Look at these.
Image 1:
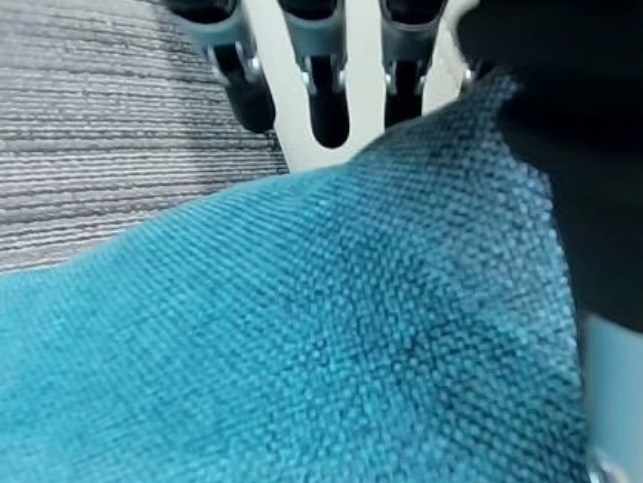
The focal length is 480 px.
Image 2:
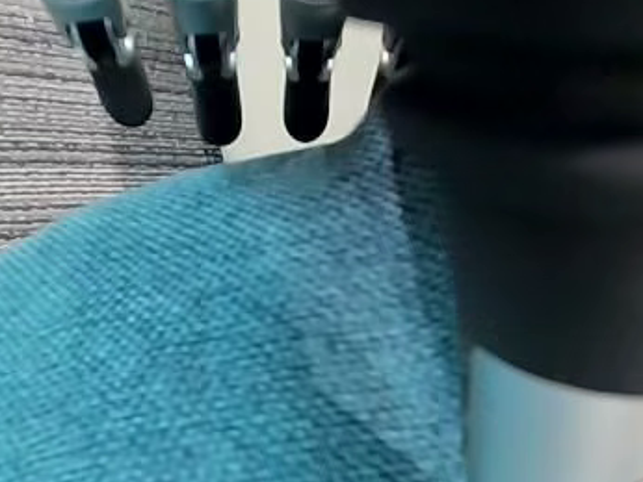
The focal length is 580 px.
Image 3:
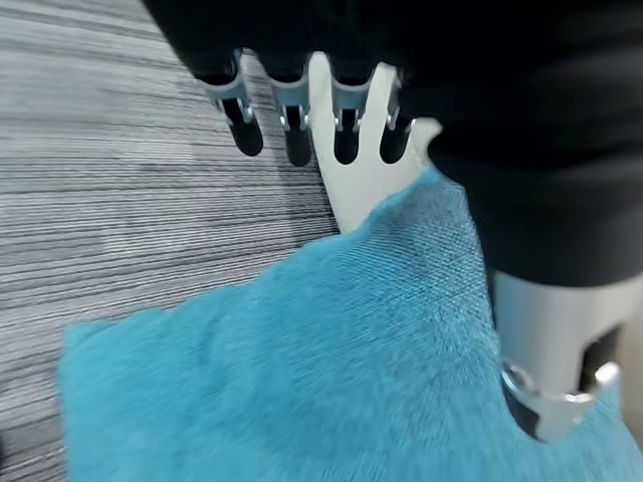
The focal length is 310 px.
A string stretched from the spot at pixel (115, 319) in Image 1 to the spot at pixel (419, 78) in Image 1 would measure 12.1 cm.
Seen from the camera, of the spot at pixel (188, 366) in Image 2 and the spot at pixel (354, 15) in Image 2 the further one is the spot at pixel (188, 366) in Image 2.
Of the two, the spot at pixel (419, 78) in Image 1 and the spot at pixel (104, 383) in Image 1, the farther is the spot at pixel (419, 78) in Image 1.
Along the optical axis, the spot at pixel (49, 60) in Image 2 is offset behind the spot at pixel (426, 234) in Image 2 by 25.7 cm.
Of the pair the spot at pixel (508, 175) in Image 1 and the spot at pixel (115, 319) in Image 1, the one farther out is the spot at pixel (115, 319) in Image 1.
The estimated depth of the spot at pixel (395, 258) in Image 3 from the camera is 15.5 cm.
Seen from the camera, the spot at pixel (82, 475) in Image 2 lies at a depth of 9.1 cm.
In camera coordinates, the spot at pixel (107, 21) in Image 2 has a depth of 13.4 cm.
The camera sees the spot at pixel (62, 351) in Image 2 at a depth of 10.7 cm.
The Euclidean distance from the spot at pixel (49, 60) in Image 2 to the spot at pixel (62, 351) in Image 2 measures 30.2 cm.
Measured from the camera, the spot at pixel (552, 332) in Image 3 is 6.0 cm away.
